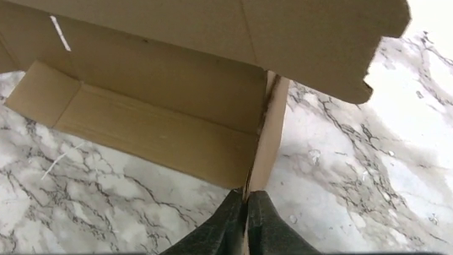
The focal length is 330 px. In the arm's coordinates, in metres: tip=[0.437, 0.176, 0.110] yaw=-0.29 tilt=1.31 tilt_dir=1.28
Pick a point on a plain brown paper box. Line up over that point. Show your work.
Plain brown paper box: at (175, 35)
Going straight down, the gripper lands at: (249, 236)
Gap right in the image ≈ -0.030 m
Gap up in the image ≈ 0.059 m
Image right, in the arm's axes = (cos(yaw), sin(yaw)) = (cos(-0.29), sin(-0.29)) = (0.958, -0.286)
Image up, in the arm's axes = (-sin(yaw), cos(yaw)) = (0.286, 0.958)
Move = gap right * image right + gap up * image up = -0.030 * (0.958, -0.286) + 0.059 * (0.286, 0.958) = (-0.012, 0.065) m
Target = tip + move = (0.437, 0.176) + (-0.012, 0.065) = (0.425, 0.241) m
Length of the move = sqrt((-0.012)^2 + 0.065^2) = 0.066 m
Already lined up (within 0.02 m)? 0.066 >= 0.02, so no
